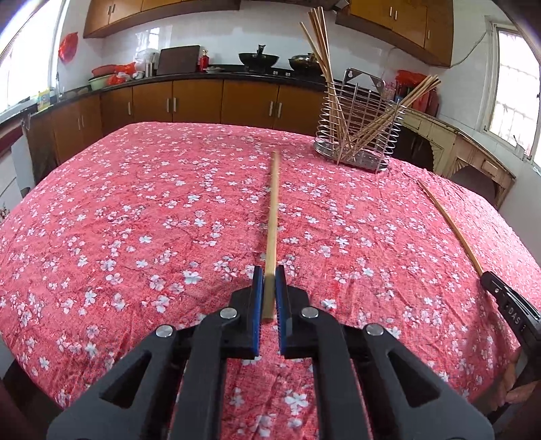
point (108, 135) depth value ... 0.318m
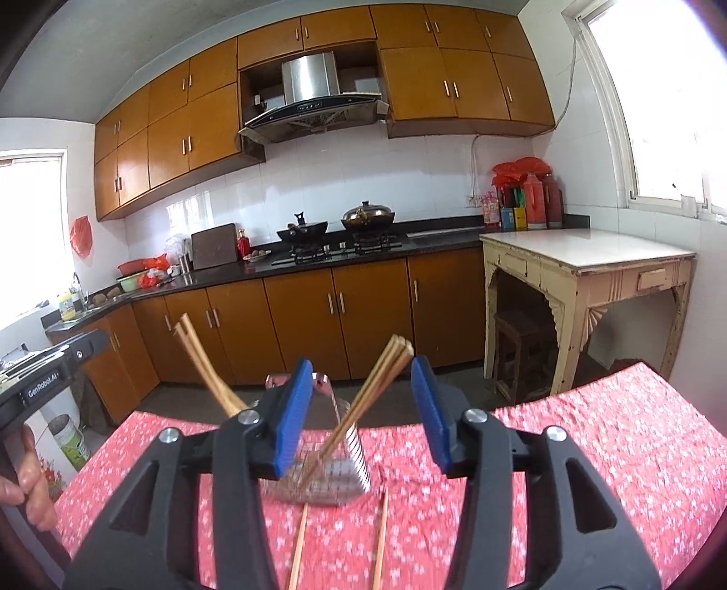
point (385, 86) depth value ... 1.292m
